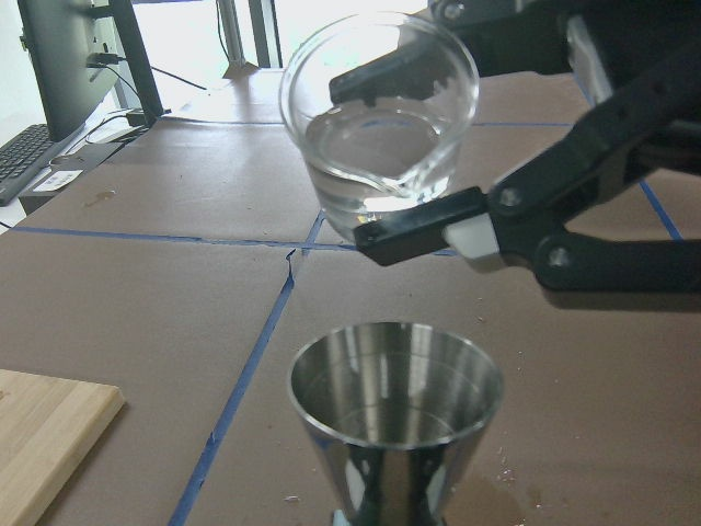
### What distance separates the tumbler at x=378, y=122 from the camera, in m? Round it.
It's 0.14 m away.

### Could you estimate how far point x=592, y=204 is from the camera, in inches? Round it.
Looks like 5 in.

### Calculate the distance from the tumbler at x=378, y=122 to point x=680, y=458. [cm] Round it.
Close to 33 cm.

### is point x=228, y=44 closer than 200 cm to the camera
Yes.

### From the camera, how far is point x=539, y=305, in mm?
Point x=539, y=305 sits about 470 mm away.

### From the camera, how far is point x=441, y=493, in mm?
196 mm, roughly.

